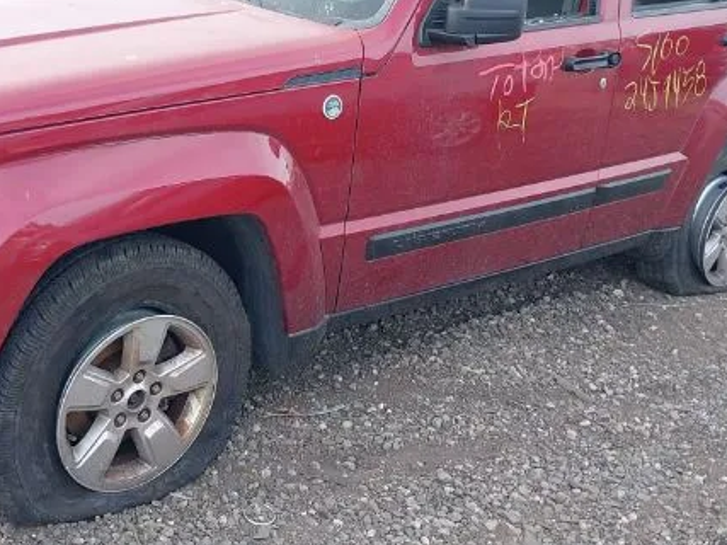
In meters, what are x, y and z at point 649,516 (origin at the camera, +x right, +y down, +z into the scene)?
(0.85, 0.72, 3.52)

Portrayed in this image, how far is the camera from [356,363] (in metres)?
4.18

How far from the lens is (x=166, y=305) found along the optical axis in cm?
305

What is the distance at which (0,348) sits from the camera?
9.05 feet

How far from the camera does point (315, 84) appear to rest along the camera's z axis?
3.17m

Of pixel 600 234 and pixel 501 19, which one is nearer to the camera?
pixel 501 19

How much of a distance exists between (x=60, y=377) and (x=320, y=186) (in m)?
0.93

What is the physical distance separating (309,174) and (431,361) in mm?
1235

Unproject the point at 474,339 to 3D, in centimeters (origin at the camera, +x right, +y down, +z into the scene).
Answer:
(42, 26, 447)

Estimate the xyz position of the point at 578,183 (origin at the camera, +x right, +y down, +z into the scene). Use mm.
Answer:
(775, -327, 4165)

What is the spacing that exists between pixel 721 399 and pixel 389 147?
173 cm

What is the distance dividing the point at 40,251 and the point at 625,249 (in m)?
2.73

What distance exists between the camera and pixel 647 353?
15.0 feet

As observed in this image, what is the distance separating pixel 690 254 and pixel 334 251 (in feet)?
7.11

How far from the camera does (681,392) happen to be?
170 inches

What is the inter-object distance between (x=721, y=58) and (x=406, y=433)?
2027 millimetres

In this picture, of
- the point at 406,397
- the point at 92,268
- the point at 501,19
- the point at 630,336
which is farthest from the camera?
the point at 630,336

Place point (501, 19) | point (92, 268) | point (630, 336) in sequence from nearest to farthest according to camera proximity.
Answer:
point (92, 268) → point (501, 19) → point (630, 336)

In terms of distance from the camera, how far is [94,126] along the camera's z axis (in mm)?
2724

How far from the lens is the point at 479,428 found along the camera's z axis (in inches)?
152

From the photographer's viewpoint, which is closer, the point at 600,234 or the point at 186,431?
the point at 186,431

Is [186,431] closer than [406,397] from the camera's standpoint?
Yes

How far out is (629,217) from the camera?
4.52 meters
